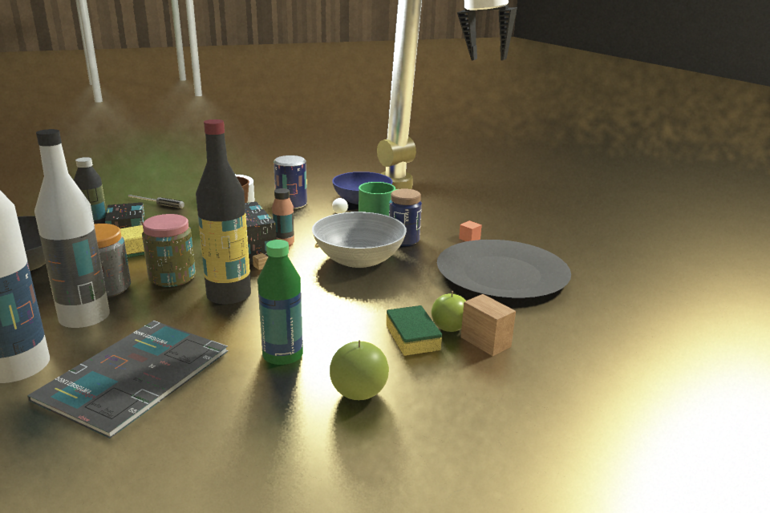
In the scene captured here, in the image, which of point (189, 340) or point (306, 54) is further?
point (306, 54)

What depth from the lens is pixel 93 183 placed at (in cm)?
133.7

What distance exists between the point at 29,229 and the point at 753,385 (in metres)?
1.286

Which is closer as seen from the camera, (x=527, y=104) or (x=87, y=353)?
(x=87, y=353)

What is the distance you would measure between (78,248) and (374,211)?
596mm

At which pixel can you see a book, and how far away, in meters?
(127, 377), 0.875 meters

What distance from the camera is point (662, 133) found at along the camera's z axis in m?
2.254

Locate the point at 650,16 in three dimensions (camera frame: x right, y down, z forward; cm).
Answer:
(156.1, -141.0, 377.4)

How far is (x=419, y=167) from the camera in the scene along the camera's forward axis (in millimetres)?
1820

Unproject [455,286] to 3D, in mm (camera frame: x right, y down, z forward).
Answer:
(127, 54, 1164)

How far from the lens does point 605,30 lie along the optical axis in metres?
4.111

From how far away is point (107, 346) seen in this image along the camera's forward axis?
37.78 inches

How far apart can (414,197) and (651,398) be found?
1.946ft

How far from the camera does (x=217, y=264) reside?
1.054 meters

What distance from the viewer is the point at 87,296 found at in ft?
3.255

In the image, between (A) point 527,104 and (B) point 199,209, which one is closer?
(B) point 199,209

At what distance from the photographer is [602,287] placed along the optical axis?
117.5 cm

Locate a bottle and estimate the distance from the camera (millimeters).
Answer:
(91, 188), 1337 millimeters

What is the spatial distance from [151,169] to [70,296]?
827 millimetres
